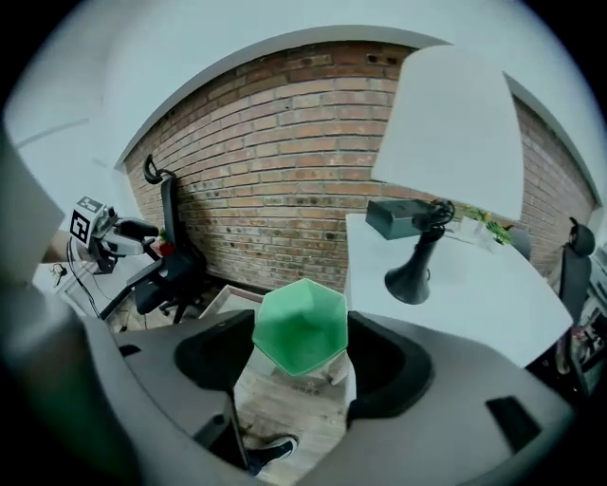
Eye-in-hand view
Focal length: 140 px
Find the distance between the point at (x=193, y=168) and the camera. In inches, please. Round it. Format: JSON -> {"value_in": 28}
From this vantage point, how far off is the point at (x=431, y=298)? In inches, please. Round it. Format: JSON -> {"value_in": 9}
How far away from the viewer does the point at (x=263, y=271) sit? In inches, please. Round it. Format: JSON -> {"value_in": 40}
Depth ordering question: the point at (x=241, y=285) in front of the point at (x=259, y=256) relative to the camera? Format: JSON -> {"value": false}
